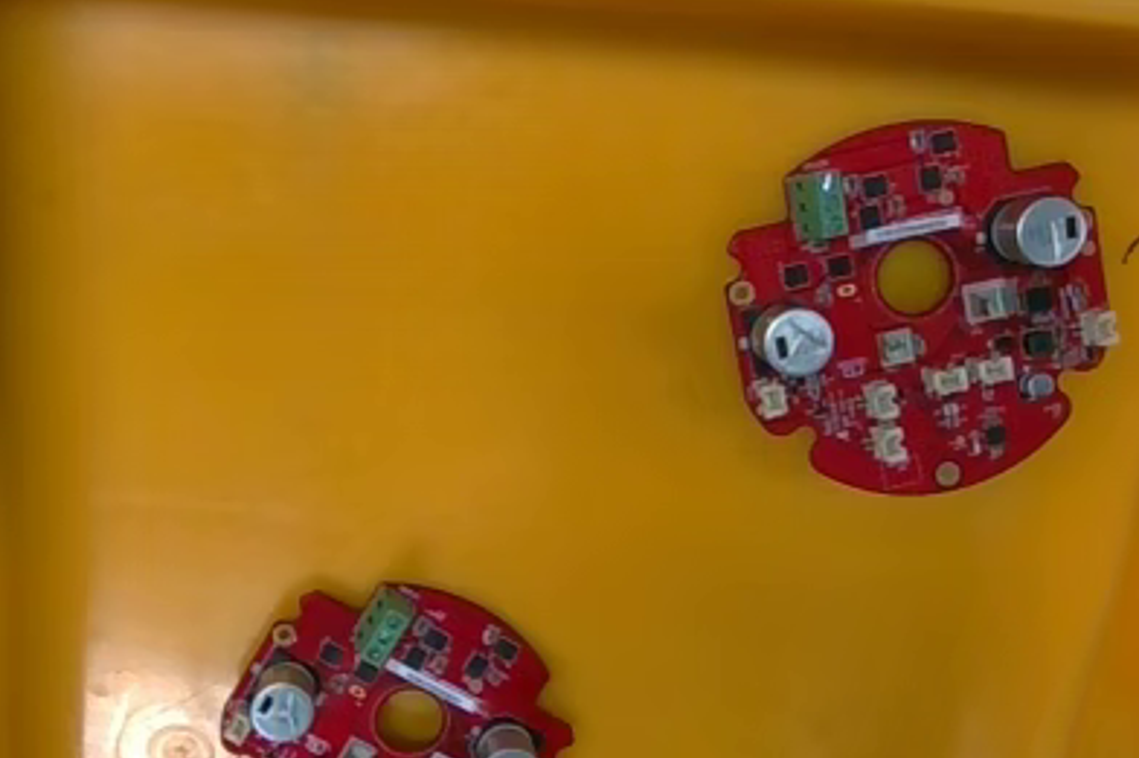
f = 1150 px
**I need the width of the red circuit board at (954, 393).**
91 millimetres

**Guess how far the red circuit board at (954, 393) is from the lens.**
279 millimetres

